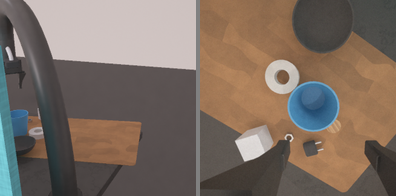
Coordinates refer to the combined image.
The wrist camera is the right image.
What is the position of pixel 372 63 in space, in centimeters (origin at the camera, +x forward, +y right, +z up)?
(25.4, 16.3, 7.6)

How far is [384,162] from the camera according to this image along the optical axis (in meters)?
0.075

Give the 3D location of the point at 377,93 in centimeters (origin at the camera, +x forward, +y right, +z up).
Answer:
(26.4, 18.2, 1.0)

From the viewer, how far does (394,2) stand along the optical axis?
0.230 metres

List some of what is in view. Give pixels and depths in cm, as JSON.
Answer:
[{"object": "cylinder", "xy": [335, 126], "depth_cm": 26.4}, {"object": "cube", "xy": [254, 142], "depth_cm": 26.4}, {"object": "cup", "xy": [313, 106], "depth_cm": 28.3}, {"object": "bowl", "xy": [323, 24], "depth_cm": 24.9}, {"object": "nut", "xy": [289, 134], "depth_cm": 29.6}, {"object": "plug", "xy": [311, 148], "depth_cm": 28.4}]

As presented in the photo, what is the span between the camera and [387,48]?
246 mm

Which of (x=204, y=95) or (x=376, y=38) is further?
(x=204, y=95)

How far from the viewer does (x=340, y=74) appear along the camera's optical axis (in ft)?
0.874

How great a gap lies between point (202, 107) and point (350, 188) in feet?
1.400

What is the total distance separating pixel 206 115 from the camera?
1.256 metres

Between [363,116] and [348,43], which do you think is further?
[363,116]

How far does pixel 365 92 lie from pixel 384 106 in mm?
57

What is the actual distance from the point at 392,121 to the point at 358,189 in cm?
20.7

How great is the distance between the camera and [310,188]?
13.02 inches

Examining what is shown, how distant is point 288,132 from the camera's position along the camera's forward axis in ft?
1.005

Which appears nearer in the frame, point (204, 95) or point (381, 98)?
point (381, 98)

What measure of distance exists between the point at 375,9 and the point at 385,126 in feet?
0.841

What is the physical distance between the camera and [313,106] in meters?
0.283
